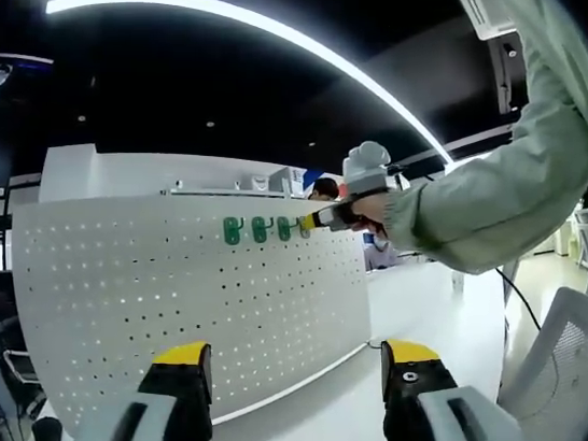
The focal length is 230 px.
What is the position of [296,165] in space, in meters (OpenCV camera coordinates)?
(0.047, -0.980, 3.956)

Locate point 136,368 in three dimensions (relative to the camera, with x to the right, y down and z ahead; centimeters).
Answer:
(-21.6, 19.5, 20.4)

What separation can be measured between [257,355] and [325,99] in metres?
2.911

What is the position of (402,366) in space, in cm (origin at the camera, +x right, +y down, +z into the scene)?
(4.6, 6.1, 7.4)

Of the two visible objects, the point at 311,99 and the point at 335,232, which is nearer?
the point at 335,232

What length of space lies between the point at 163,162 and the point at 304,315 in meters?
2.870

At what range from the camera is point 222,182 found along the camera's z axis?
2.988 meters

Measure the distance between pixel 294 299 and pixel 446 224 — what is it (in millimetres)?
287

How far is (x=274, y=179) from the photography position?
10.499 feet

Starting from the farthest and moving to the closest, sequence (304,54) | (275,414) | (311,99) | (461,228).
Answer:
(311,99), (304,54), (275,414), (461,228)

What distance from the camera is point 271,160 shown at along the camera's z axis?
3.621 meters

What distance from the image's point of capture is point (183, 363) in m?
0.076

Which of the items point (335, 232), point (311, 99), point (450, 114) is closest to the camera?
point (335, 232)

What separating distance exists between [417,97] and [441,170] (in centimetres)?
294.5

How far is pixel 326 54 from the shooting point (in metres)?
1.524

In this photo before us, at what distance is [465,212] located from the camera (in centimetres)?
18.8

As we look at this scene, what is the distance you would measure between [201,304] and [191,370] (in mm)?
245

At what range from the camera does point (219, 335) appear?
11.66 inches

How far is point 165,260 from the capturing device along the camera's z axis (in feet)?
0.896

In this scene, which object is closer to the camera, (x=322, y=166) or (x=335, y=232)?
(x=335, y=232)

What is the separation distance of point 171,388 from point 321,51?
2056mm

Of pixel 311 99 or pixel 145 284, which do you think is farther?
pixel 311 99

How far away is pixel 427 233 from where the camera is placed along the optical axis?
23.7 cm
